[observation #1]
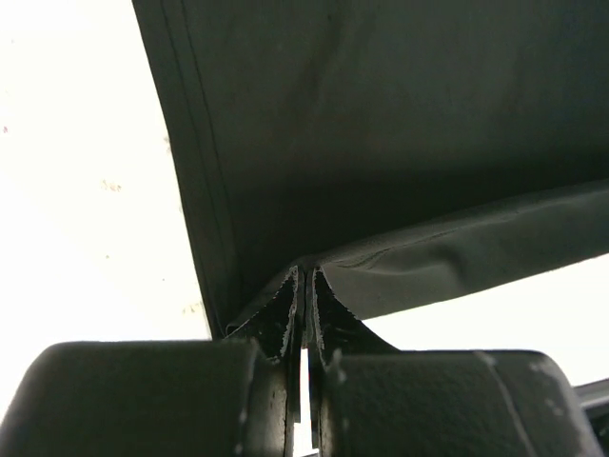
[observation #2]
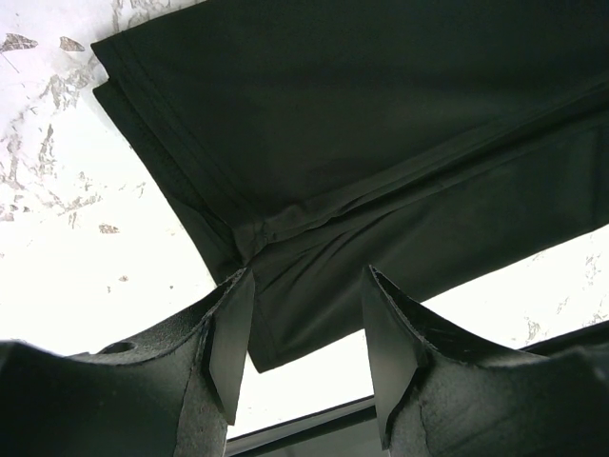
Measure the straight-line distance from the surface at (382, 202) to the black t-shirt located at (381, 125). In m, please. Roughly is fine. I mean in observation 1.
0.04 m
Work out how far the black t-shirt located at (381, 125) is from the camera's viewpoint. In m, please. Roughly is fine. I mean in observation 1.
0.18 m
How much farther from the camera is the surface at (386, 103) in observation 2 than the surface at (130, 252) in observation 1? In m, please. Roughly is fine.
0.04 m
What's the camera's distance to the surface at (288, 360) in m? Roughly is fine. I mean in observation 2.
0.28 m
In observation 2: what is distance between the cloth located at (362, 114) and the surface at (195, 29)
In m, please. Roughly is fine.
0.09 m
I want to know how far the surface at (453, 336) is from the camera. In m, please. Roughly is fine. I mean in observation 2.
0.08 m
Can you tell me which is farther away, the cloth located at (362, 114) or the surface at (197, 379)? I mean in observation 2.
the cloth located at (362, 114)
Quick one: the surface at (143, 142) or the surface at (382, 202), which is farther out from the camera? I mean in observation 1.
the surface at (382, 202)
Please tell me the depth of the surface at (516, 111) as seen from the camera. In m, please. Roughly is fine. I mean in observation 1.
0.20 m
